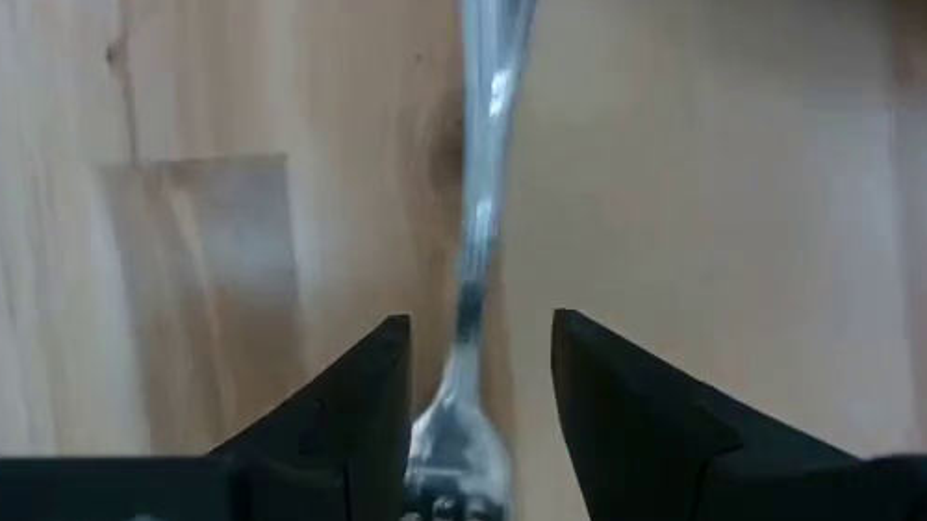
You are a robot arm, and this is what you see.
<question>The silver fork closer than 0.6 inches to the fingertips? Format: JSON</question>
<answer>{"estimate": false}</answer>
